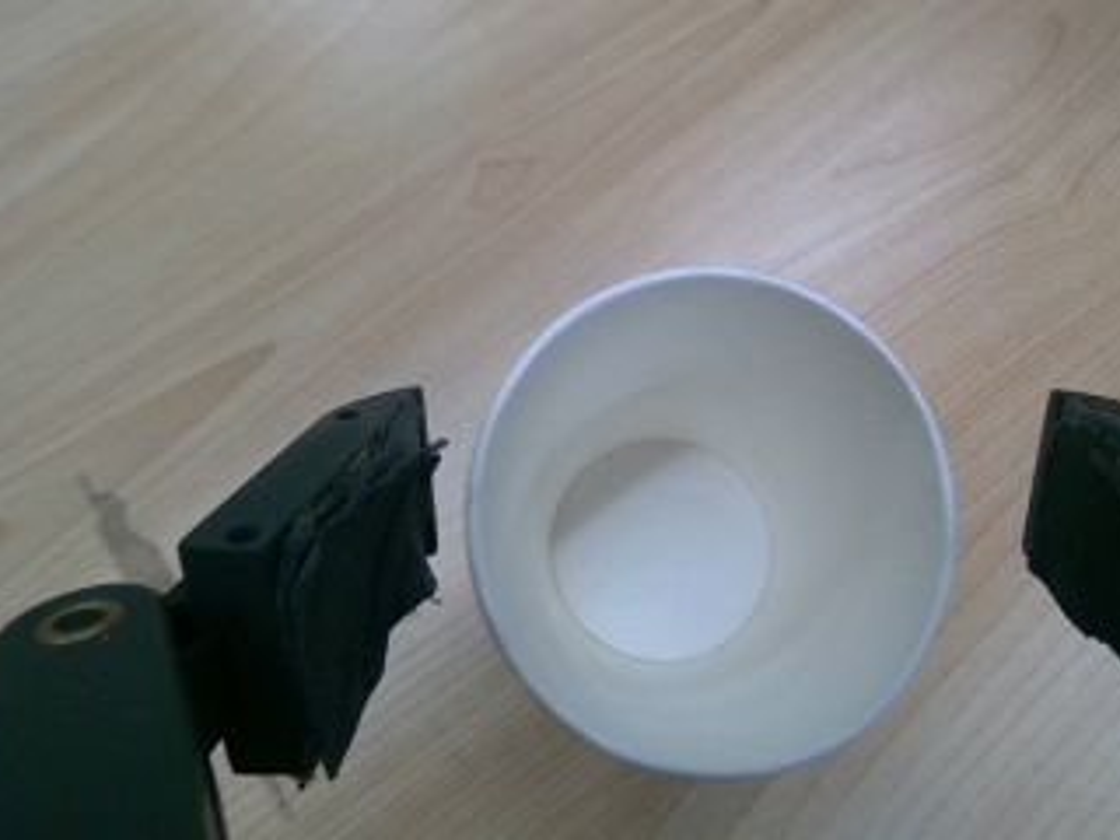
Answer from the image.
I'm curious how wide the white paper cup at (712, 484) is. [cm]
About 6.9 centimetres
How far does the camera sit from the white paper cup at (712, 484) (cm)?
About 19.0 centimetres
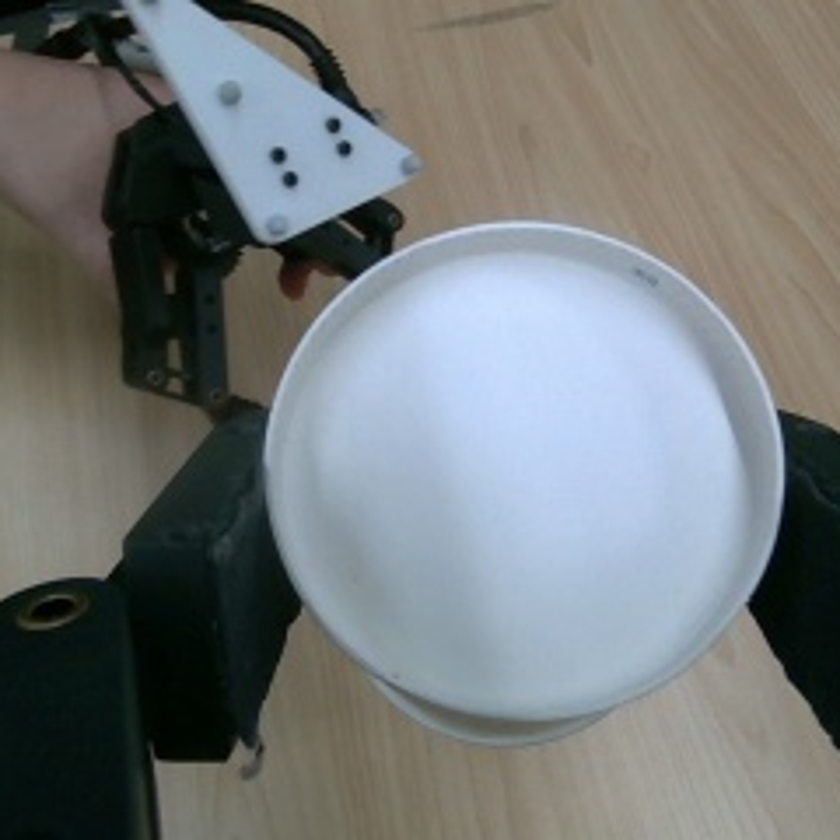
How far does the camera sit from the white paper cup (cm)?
About 7.9 centimetres
